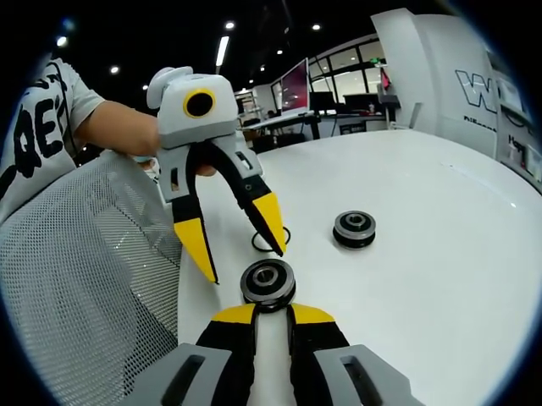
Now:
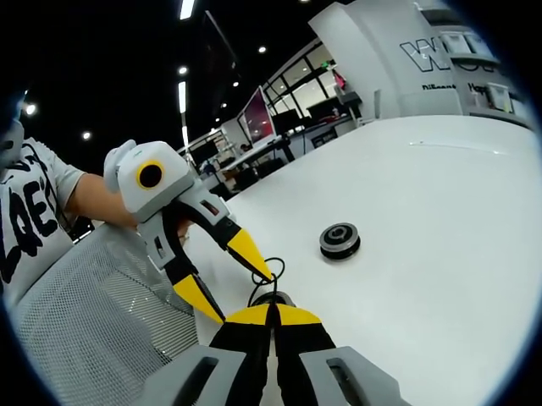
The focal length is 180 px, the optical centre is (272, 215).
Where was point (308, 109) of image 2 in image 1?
[345, 97]
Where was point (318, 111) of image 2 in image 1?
[354, 101]
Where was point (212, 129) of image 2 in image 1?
[244, 89]
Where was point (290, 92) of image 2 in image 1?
[332, 75]
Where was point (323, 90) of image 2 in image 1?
[365, 84]
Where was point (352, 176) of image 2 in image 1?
[377, 171]
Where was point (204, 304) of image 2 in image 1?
[200, 252]
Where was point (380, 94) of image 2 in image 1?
[421, 107]
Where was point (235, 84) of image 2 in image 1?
[279, 52]
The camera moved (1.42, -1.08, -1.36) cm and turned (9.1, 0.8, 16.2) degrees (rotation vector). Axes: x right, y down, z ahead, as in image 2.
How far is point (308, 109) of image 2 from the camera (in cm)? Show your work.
Same point in image 1: (345, 97)
Lens distortion: too large to triangulate
Estimated depth: about 276.7 cm
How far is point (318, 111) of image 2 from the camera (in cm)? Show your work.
Same point in image 1: (354, 101)
Lens distortion: too large to triangulate
Estimated depth: about 258.4 cm
